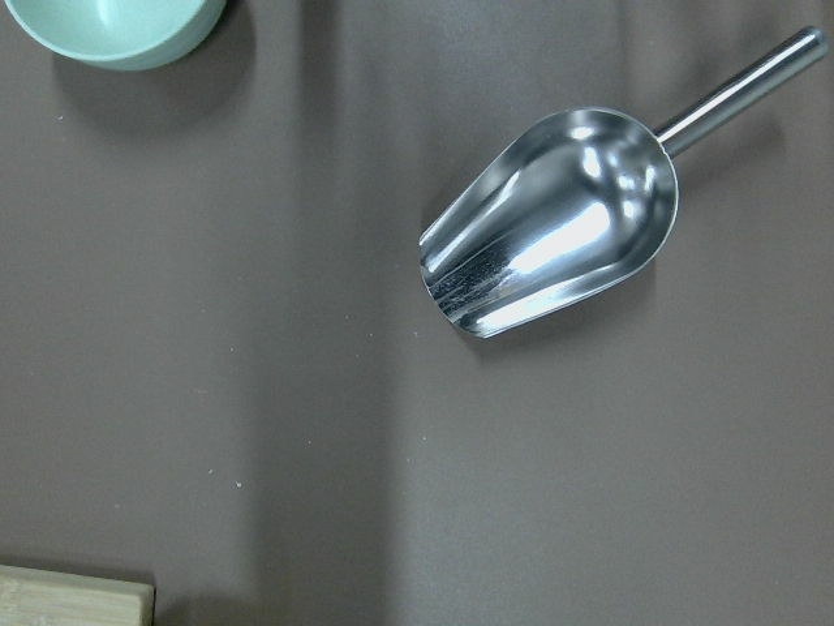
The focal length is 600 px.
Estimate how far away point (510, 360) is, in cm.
35.9
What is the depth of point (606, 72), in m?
0.36
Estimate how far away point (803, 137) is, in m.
0.35
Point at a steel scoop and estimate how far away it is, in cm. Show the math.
Position in the image: (554, 222)
Edges: (445, 313), (743, 69)
Span in the image = √((743 - 445)² + (313 - 69)²) = 385 px
True span ≈ 20.2 cm
Depth = focal length · true span / span in the image = 600 · 20.2 / 385 = 31.5 cm
